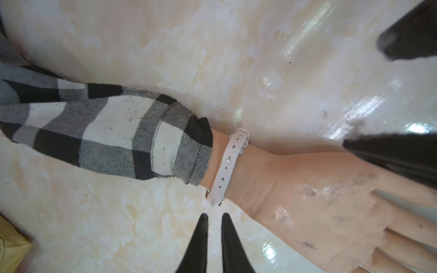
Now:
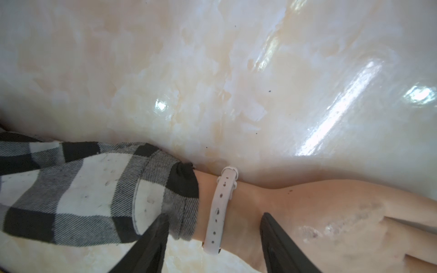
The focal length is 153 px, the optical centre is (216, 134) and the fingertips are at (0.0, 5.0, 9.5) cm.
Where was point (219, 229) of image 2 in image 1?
[228, 176]
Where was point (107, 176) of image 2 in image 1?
[131, 114]
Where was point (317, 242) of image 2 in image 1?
[314, 200]
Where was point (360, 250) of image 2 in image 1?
[350, 213]
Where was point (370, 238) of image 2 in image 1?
[360, 205]
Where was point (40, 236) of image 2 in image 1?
[66, 157]
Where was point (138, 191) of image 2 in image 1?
[159, 130]
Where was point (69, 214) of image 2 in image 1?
[94, 142]
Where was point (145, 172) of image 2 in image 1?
[166, 115]
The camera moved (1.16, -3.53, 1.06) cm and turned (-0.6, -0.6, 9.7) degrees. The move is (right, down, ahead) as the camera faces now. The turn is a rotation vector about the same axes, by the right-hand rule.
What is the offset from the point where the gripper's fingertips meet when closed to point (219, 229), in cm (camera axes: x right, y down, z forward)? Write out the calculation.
In image 1: (228, 176)
Lens distortion: small
With the camera's turn undone = (228, 176) rotated by (0.6, 0.6, -9.7) degrees = (236, 172)
Disparity in y = 172 - 229 = -57 px
Pixels from centre = 172 - 134 = 38 px
Depth = (focal length * move down - pixels from centre * move ahead) / disparity = (153 * (-3.53) - 38 * 1.06) / (-57) = (-540.09 - 40.28) / (-57) = -580.37 / (-57) = 10.2 cm
Right of the camera: about 0.2 cm
Down from the camera: about 5.9 cm
From the fingertips = (right, down, depth) - fingertips = (0.2, 5.9, 10.2) - (0.0, 5.0, 9.5) = (0.2, 0.9, 0.7) cm
Is that point where the fingertips would close? maybe
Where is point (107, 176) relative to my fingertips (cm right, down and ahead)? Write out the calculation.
In image 1: (131, 114)
Lens distortion: small
With the camera's turn undone = (131, 114) rotated by (0.6, 0.6, -9.7) degrees = (131, 127)
Disparity in y = 127 - 176 = -49 px
Pixels from centre = 127 - 134 = -7 px
Depth = (focal length * move down - pixels from centre * move ahead) / disparity = (153 * (-3.53) - (-7) * 1.06) / (-49) = (-540.09 - (-7.42)) / (-49) = -532.67 / (-49) = 10.9 cm
Right of the camera: about -7.8 cm
Down from the camera: about 2.8 cm
From the fingertips = (right, down, depth) - fingertips = (-7.8, 2.8, 10.9) - (0.0, 5.0, 9.5) = (-7.8, -2.2, 1.4) cm
Is that point where the fingertips would close? no
